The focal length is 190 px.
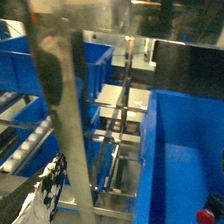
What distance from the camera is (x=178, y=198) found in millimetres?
419

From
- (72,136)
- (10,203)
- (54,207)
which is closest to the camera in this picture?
(10,203)

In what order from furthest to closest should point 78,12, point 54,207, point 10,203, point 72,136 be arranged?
1. point 72,136
2. point 78,12
3. point 54,207
4. point 10,203

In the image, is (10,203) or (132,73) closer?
(10,203)

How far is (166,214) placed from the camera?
39.1cm

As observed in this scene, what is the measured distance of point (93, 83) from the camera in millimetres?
726

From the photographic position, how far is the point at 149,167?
283mm

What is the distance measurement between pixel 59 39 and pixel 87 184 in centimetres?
26.3

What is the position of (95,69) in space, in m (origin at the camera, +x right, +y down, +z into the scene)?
(-0.059, -0.156, 0.709)

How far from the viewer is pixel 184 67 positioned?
0.44m

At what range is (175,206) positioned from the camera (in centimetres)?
40.3

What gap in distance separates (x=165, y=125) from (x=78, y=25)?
42.3cm

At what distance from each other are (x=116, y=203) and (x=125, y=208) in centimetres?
2.4

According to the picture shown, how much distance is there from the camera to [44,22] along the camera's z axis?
149 mm

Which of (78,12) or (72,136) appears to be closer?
(78,12)

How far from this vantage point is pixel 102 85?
2.763 feet

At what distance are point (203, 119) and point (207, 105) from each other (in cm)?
4.4

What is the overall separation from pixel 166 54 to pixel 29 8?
0.35 m

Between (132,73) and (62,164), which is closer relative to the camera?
(62,164)

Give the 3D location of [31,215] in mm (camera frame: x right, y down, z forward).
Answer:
(-29, 37, 70)

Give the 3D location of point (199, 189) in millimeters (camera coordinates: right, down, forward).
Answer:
(212, 190, 435)

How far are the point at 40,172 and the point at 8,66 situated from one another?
77.7 cm

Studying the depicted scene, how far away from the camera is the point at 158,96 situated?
0.47 metres
